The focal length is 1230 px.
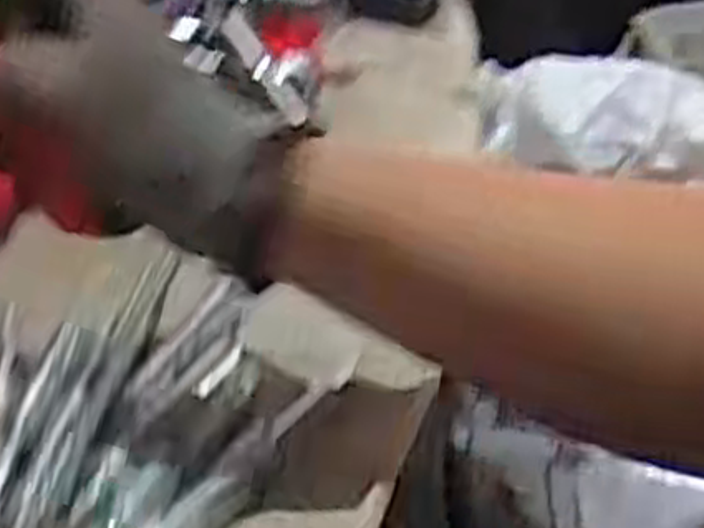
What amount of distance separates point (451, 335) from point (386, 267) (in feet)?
0.112

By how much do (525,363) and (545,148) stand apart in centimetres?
62.4

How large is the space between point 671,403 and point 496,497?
1.561 feet

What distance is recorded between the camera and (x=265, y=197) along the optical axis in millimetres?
430

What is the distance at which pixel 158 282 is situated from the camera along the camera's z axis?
1.949 ft

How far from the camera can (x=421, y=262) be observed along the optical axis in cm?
43.1

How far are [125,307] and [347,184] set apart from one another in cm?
20.7

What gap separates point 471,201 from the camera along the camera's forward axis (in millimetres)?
424

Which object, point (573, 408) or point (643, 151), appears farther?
point (643, 151)

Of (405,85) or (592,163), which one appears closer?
(405,85)

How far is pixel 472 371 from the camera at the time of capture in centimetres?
44.8

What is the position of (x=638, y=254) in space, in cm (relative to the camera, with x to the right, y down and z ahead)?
(9.7, -0.3, 41.5)

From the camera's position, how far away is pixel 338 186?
0.429m

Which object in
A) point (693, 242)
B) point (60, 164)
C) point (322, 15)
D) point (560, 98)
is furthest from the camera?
point (560, 98)

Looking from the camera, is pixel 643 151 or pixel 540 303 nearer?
pixel 540 303

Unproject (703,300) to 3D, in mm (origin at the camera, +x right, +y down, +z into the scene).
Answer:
(119, 12, 414)

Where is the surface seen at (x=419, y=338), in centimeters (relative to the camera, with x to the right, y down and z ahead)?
(2.5, 2.7, 44.5)

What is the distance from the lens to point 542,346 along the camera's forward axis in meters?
0.435

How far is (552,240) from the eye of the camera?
1.370 feet

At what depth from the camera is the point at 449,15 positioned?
34.75 inches

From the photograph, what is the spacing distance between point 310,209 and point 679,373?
0.460 feet

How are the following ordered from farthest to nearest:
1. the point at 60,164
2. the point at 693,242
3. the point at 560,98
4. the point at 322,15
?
the point at 560,98 → the point at 322,15 → the point at 60,164 → the point at 693,242

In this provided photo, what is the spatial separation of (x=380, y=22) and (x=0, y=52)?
42.4 cm
